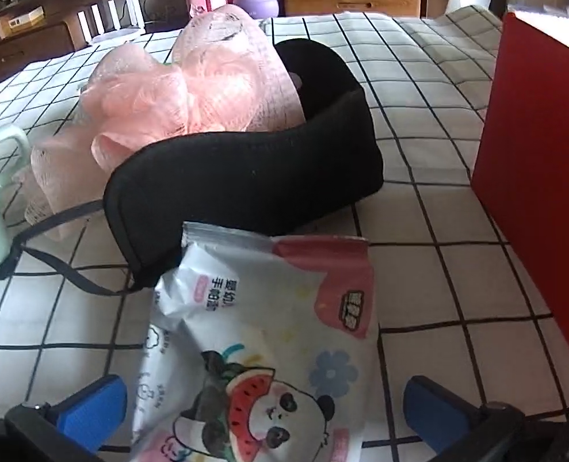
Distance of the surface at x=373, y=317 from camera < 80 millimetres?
no
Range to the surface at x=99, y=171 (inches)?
about 6.2 inches
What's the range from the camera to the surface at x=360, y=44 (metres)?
about 0.390 metres
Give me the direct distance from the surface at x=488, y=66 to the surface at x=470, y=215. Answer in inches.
about 8.4 inches
